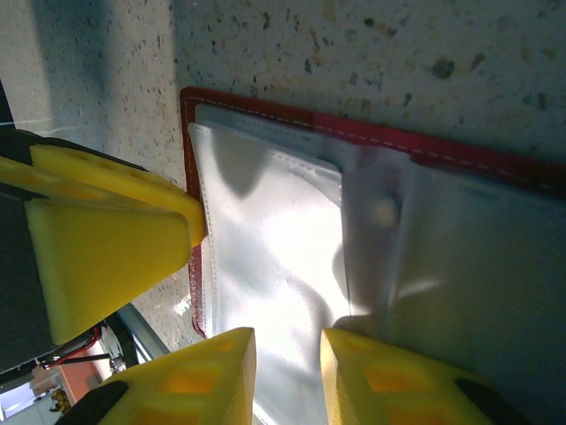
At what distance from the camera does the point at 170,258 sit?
99 millimetres

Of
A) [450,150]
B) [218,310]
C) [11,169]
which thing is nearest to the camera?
[450,150]

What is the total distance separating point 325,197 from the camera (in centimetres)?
8.1

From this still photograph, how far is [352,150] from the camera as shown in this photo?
2.87 inches

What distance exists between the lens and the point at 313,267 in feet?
0.299

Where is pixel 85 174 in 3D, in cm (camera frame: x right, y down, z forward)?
(-6.8, -1.4, 11.7)

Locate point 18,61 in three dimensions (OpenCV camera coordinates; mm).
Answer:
(-252, -146, 325)

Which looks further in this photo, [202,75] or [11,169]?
[202,75]

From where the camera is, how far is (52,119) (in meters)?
0.288

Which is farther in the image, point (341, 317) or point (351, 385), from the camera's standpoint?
point (341, 317)

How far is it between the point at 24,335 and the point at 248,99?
0.262 feet

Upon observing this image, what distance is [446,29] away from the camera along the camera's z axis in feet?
0.183

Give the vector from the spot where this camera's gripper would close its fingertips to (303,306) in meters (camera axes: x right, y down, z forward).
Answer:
(0.004, -0.009, 0.007)

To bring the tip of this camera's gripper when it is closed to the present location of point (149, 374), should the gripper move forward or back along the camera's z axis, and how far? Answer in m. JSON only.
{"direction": "back", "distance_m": 0.027}

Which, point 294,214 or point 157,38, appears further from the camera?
point 157,38

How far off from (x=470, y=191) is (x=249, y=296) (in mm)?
81

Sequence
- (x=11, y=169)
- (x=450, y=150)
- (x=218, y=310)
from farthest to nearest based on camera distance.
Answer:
(x=218, y=310)
(x=11, y=169)
(x=450, y=150)

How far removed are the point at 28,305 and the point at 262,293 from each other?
0.062 m

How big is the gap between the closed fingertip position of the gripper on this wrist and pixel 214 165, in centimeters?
5.9

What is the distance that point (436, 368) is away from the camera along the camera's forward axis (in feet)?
0.218

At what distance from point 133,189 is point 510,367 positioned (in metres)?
0.114

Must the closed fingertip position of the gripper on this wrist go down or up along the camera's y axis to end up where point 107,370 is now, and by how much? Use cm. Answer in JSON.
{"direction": "down", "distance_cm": 19.0}

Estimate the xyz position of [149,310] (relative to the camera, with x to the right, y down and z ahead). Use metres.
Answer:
(-0.095, 0.066, 0.241)

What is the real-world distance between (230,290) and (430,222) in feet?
0.276

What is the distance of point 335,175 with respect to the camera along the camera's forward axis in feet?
0.252

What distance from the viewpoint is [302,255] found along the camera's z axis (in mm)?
93

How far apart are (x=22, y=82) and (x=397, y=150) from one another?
16.18 inches
